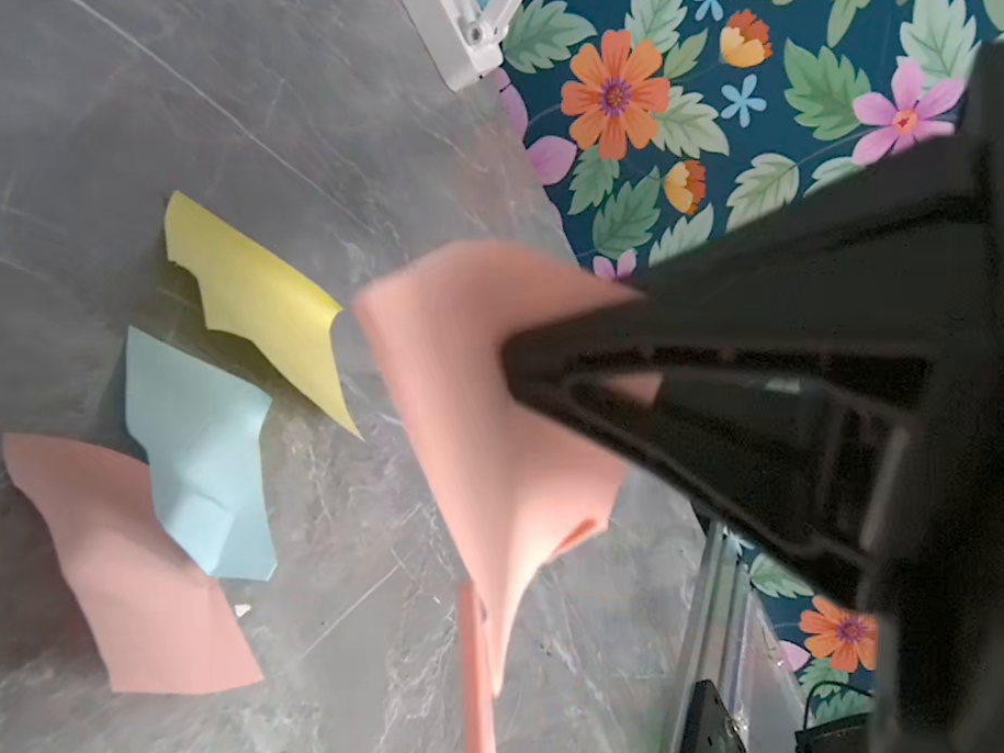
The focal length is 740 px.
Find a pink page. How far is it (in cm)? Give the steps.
Location: (162, 621)
Opposite edges: (71, 440), (194, 694)
Size in pixels = sqrt((194 - 71)**2 + (694 - 440)**2) = 282 px
Physical size ~ 7.3 cm
Distance from the camera = focal length * physical size / size in pixels = 740 * 7.3 / 282 = 19.2 cm
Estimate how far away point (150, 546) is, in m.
0.203
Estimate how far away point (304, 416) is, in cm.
28.2
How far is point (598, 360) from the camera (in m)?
0.126
